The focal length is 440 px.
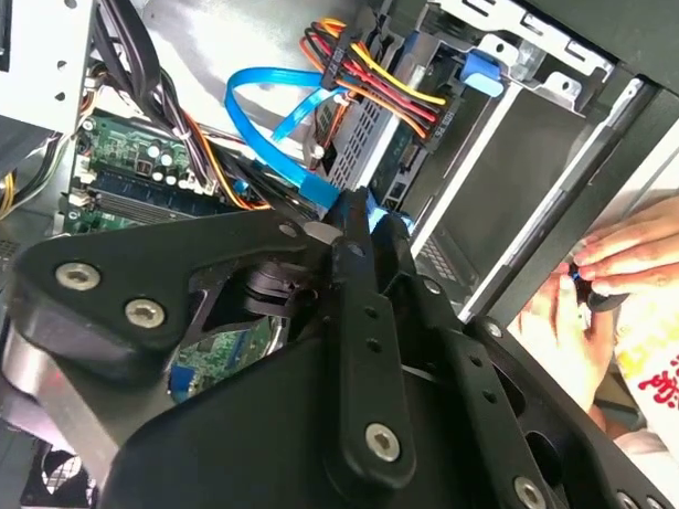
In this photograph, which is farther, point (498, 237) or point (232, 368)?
point (232, 368)

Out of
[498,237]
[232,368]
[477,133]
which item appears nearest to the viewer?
[477,133]

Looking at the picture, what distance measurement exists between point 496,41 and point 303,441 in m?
0.160

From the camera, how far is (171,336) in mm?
67

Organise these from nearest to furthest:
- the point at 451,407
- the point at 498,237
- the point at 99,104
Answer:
the point at 451,407, the point at 498,237, the point at 99,104

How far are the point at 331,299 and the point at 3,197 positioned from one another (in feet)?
0.951

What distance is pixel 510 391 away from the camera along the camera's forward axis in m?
0.105

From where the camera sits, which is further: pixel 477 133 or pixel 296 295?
pixel 477 133

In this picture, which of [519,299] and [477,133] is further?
[519,299]

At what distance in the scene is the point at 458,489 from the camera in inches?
2.72

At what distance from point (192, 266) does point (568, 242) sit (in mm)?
185

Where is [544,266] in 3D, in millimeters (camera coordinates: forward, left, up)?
(214, -100, -6)

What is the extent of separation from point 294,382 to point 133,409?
2.5 cm

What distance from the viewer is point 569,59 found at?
163 mm

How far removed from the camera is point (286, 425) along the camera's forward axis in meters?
0.067

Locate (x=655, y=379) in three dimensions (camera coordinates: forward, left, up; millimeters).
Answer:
(625, -454, -179)

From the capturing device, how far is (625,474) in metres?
0.084

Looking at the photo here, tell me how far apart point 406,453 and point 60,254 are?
63mm

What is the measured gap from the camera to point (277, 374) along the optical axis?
0.246 feet

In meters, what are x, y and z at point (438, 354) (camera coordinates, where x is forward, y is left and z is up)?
(0.096, -0.022, -0.022)

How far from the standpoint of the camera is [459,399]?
8.1 centimetres

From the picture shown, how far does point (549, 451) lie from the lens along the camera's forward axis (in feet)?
0.309

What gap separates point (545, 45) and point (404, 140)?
0.063 metres
